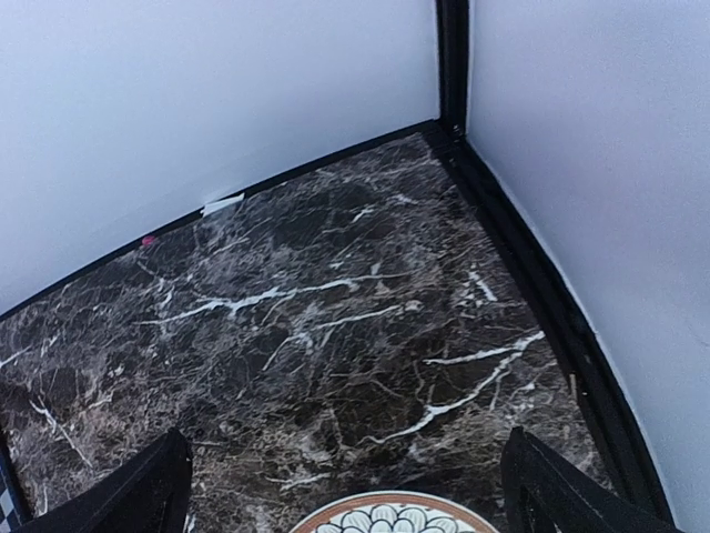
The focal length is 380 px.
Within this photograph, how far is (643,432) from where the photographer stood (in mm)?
266

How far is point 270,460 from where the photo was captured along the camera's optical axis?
12.48 inches

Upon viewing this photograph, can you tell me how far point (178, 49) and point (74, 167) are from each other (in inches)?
7.73

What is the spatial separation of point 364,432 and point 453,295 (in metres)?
0.154

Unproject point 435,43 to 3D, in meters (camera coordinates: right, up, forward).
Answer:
(0.113, 0.277, 0.409)

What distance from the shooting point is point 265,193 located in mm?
473

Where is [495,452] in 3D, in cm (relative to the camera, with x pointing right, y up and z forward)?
(13.0, -15.9, 28.4)

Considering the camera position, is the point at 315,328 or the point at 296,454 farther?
the point at 315,328

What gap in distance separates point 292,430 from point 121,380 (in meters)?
0.224

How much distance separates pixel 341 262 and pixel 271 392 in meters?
0.152

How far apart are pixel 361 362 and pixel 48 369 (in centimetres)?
44.3

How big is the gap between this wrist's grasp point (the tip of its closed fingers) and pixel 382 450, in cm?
23.9

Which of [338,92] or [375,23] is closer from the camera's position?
[375,23]

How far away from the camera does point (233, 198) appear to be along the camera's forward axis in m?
0.482

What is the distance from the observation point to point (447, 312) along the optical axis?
1.161ft

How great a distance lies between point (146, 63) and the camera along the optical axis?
1.047 ft

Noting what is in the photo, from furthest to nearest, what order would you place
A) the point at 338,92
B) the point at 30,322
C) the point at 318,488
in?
the point at 30,322 → the point at 338,92 → the point at 318,488

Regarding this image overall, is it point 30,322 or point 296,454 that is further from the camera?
point 30,322

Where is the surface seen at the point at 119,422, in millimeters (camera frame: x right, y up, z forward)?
(-259, -178, 359)

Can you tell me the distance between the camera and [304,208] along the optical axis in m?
0.448

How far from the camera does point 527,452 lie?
0.078 m

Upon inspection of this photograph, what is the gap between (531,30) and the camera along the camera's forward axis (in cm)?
28.1

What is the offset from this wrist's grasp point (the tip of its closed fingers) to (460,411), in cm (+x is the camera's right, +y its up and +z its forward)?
(10.2, -7.5, 21.4)

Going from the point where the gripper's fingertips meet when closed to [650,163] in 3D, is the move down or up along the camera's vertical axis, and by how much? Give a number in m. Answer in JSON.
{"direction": "up", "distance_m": 0.129}

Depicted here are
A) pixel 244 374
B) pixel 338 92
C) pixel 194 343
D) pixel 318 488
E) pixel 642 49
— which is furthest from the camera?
pixel 338 92

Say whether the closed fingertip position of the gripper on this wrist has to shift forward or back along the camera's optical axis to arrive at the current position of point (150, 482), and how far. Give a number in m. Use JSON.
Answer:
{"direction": "back", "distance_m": 0.025}

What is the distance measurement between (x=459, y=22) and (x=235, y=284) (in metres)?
0.403
